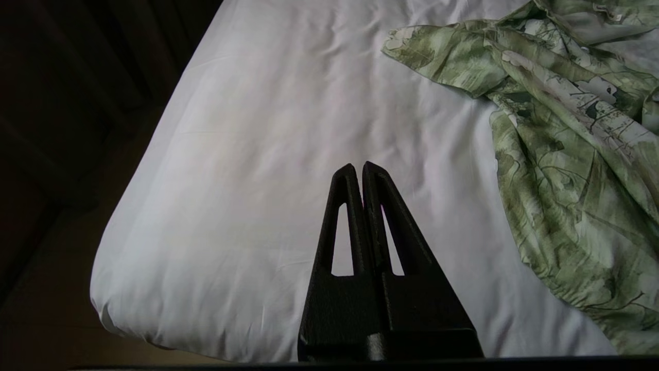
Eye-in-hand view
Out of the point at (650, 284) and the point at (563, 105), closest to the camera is the point at (650, 284).
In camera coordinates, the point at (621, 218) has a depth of 30.5 cm.
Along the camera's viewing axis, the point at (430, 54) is 48.7 cm out.
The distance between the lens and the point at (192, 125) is 42.1 cm.
